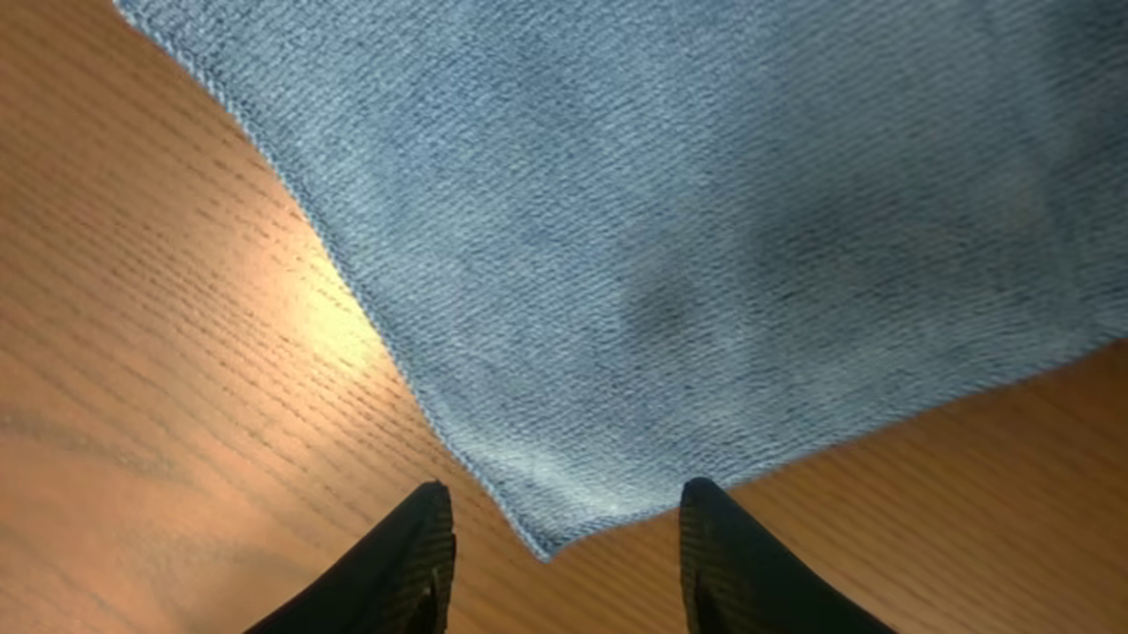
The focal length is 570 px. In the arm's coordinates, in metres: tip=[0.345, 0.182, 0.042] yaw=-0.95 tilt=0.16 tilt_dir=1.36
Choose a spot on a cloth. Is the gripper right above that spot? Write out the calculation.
Cloth: pixel (718, 226)
Going straight down, the gripper lands at: (581, 388)
Error right in the image ~ 0.031 m
Error up in the image ~ 0.042 m
Image right, in the arm's axes = (cos(yaw), sin(yaw)) = (cos(-0.95), sin(-0.95)) = (0.582, -0.813)
Image up, in the arm's axes = (-sin(yaw), cos(yaw)) = (0.813, 0.582)
Move = error right * image right + error up * image up = 0.031 * (0.582, -0.813) + 0.042 * (0.813, 0.582) = (0.052, -0.001) m
Goal = tip + move = (0.345, 0.182) + (0.052, -0.001) = (0.397, 0.181) m
Length of the move = sqrt(0.052**2 + (-0.001)**2) = 0.052 m
Lined up (within 0.02 m)? 0.052 >= 0.02, so no
